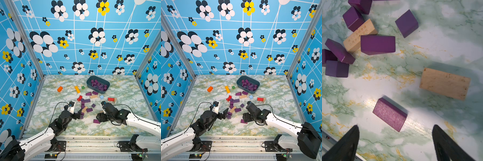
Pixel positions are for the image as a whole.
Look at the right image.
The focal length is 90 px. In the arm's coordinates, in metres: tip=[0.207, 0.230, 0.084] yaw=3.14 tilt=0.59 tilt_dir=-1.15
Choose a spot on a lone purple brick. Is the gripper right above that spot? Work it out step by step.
Lone purple brick: at (390, 114)
Going straight down, the gripper lands at: (403, 111)
Gap right in the picture: about -0.024 m
Gap up in the picture: about -0.004 m
Picture right, in the arm's axes = (cos(yaw), sin(yaw)) = (cos(3.14), sin(3.14)) = (-1.000, 0.002)
Picture up, in the arm's axes = (-sin(yaw), cos(yaw)) = (-0.002, -1.000)
Move = gap right * picture right + gap up * picture up = -0.024 * (-1.000, 0.002) + (-0.004) * (-0.002, -1.000) = (0.024, 0.004) m
Target = tip + move = (0.207, 0.230) + (0.024, 0.004) = (0.231, 0.234) m
Distance to move = sqrt(0.024^2 + 0.004^2) = 0.024 m
Lined up (within 0.02 m)? 0.024 >= 0.02, so no
